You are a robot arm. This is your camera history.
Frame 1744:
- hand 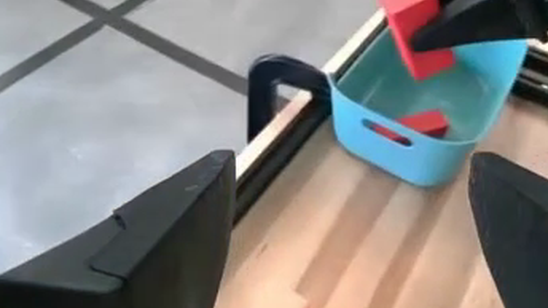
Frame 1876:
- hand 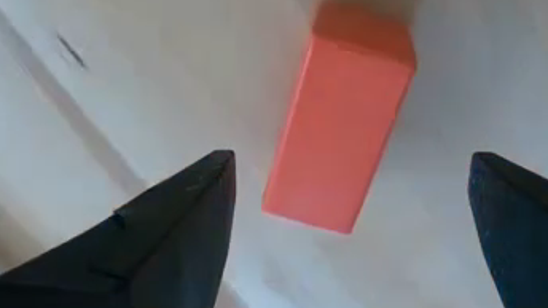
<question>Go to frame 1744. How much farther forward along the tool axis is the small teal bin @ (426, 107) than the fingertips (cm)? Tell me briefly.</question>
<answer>40.8 cm along the approach axis.</answer>
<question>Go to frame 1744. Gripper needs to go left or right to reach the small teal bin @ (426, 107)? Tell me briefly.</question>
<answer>Looks like right.</answer>
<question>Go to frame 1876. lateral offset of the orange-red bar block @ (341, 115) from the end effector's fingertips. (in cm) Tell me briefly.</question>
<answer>Just about 0.3 cm left.</answer>
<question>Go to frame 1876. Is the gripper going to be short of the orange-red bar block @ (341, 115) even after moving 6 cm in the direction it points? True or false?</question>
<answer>False</answer>
